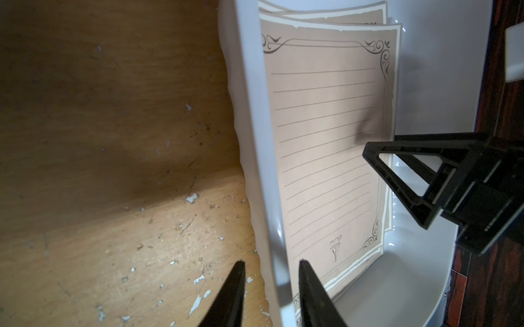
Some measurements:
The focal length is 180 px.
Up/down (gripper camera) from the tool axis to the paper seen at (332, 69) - up
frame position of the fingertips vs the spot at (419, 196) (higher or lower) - lower
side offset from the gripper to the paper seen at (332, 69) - right by 0.06 meters
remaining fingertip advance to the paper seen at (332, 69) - 0.12 meters
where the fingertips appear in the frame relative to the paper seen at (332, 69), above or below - below
